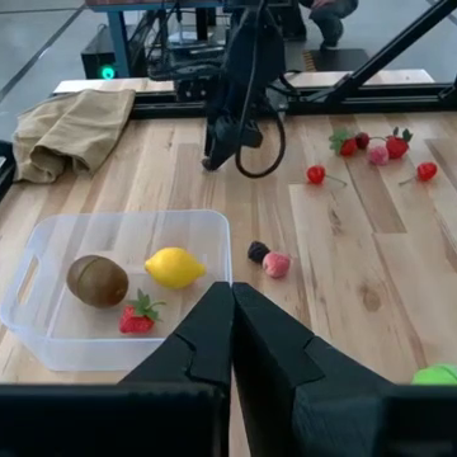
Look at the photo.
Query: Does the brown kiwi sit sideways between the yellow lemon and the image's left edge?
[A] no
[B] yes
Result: [B]
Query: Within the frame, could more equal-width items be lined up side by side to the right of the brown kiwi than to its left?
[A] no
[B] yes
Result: [B]
